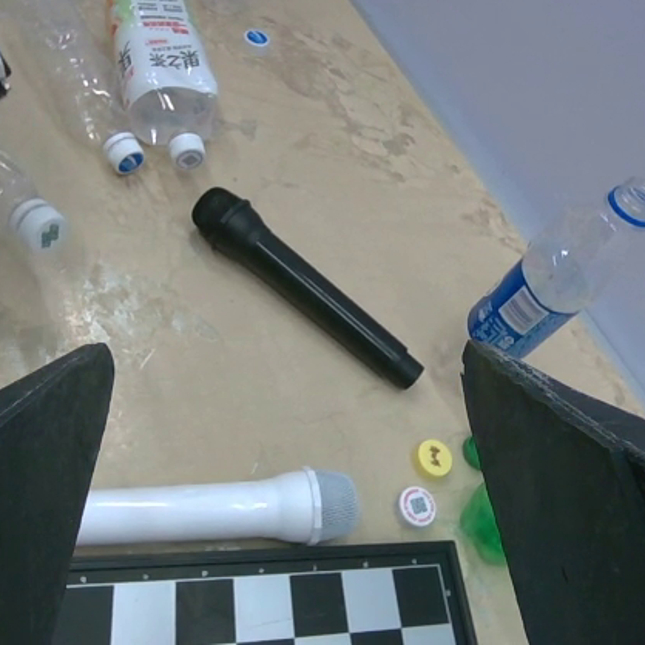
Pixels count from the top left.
If the gripper's shell got scuffed by the white cap at (122, 150), which side, left or right in the camera's view, would the scuff least likely be on? Return JSON.
Answer:
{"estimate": "right"}
Which would survive longer if the image were gradually cropped from the left: the bottle at (573, 260) or the black microphone? Return JSON.
Answer:
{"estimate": "the bottle"}
After a quarter turn to the right, which edge would the white cap at (122, 150) be closer to, the top or bottom? Return JSON.
Answer:
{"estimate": "top"}
If a tool sweeps the black microphone rightward in the camera image, does the black microphone get closer to the bottle at (573, 260)? Return JSON.
Answer:
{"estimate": "yes"}
